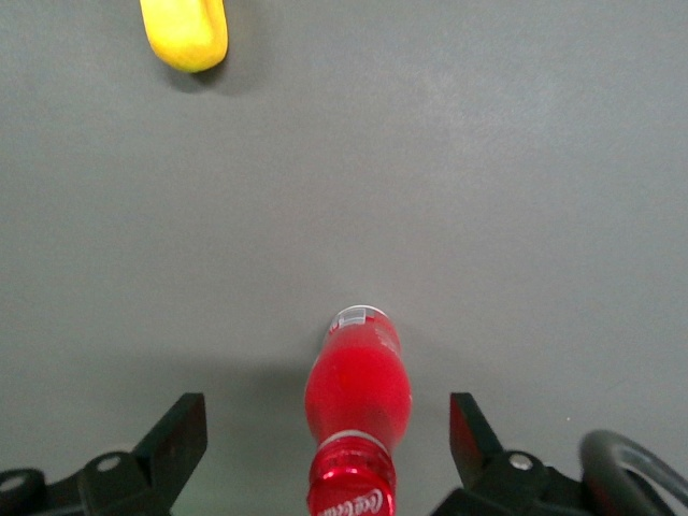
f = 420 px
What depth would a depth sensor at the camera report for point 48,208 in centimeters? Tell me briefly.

Around 30.4 cm.

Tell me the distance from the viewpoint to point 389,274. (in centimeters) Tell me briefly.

Around 30.4 cm.

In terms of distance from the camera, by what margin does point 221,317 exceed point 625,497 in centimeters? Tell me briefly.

By about 22.6 cm.

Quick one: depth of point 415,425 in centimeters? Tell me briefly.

Close to 31.2 cm.

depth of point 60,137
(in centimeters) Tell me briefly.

It's about 30.0 cm away.

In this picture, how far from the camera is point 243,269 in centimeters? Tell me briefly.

Point 243,269 sits about 30.5 cm away.

